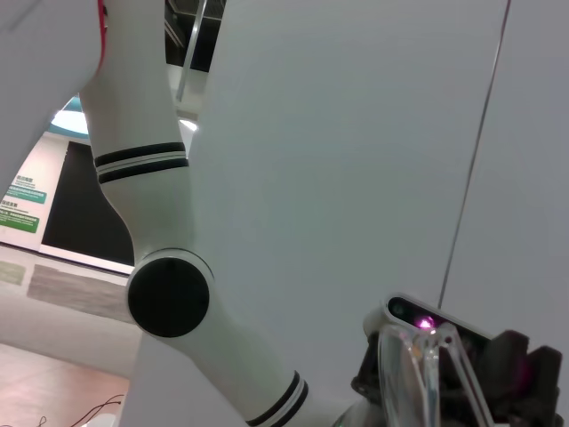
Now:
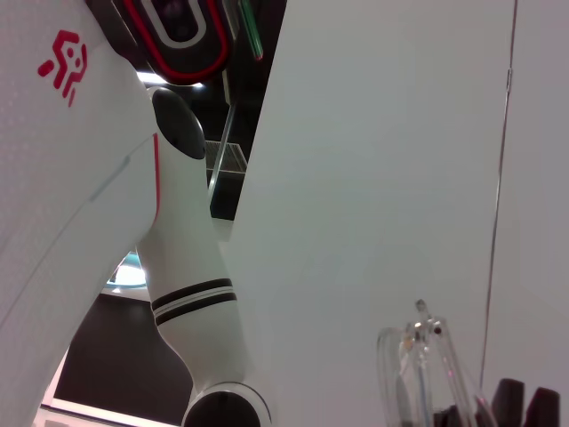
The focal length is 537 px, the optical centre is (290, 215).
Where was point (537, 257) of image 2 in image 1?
[527, 126]
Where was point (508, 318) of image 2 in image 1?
[488, 188]
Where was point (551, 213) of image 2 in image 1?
[549, 80]
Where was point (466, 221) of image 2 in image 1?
[458, 84]
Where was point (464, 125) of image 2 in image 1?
out of view
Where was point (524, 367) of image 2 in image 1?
[497, 237]
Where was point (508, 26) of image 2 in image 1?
out of view
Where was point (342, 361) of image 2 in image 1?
[316, 224]
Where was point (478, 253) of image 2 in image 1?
[466, 120]
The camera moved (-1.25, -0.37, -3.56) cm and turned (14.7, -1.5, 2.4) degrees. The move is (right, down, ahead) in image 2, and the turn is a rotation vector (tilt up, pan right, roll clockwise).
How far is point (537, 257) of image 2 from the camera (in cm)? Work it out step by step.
In image 1: (527, 126)
Lens distortion: small
Without the rotation = (527, 126) rotated by (-14.7, 1.5, -2.4) degrees = (540, 254)
Shift in x = 540 - 537 = 3 px, too small to triangulate
Estimated depth ≈ 71.2 cm
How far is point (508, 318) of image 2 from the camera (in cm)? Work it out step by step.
In image 1: (488, 188)
Lens distortion: small
Without the rotation = (488, 188) rotated by (-14.7, 1.5, -2.4) degrees = (510, 319)
Shift in x = 510 - 508 = 2 px, too small to triangulate
Estimated depth ≈ 69.6 cm
